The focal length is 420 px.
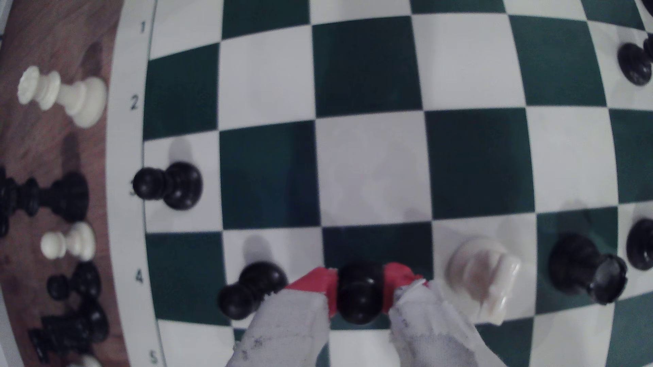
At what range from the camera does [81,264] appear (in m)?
0.155

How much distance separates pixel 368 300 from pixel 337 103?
69mm

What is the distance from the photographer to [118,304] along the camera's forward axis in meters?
0.156

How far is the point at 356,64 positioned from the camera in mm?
142

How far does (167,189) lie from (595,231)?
0.504 ft

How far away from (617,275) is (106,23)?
24.0 centimetres

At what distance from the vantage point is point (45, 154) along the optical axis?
0.551ft

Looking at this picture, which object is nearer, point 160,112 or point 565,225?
point 565,225

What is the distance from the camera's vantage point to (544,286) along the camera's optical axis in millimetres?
129

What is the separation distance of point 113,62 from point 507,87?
169mm

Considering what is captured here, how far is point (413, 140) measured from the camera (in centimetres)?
13.8

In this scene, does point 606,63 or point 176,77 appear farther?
point 176,77

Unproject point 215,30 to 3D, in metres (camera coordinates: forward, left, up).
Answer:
(0.151, 0.051, 0.065)

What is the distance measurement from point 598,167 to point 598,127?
0.60 inches

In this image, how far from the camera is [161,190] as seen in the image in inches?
4.99

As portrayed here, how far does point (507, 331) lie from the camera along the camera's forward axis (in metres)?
0.131

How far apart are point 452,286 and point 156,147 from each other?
0.123 meters

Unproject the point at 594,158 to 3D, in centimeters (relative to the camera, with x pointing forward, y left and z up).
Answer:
(12.7, -9.2, 1.2)

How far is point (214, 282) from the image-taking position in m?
0.148

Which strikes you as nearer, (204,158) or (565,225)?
(565,225)

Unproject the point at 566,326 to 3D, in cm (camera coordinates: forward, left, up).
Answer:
(12.7, -8.3, -5.0)
